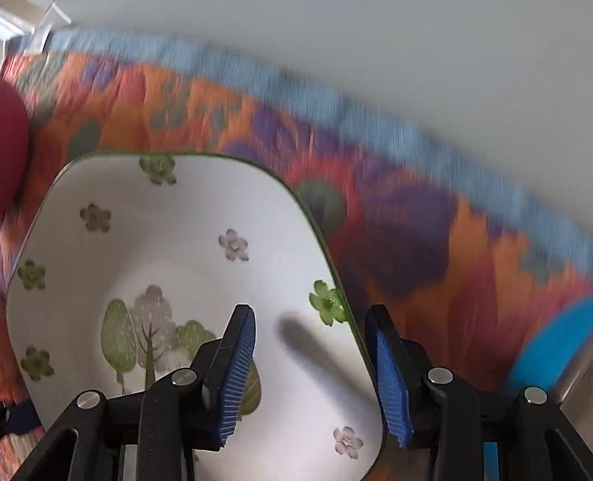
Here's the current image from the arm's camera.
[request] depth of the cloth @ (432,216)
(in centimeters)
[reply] 12.4
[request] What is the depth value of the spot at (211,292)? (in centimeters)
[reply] 14.0
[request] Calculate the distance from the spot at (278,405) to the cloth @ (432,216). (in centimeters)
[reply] 10.2
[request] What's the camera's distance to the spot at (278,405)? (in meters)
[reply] 0.127
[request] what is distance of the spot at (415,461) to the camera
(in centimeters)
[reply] 12.0
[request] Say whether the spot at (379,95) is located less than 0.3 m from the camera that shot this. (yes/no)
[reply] Yes.
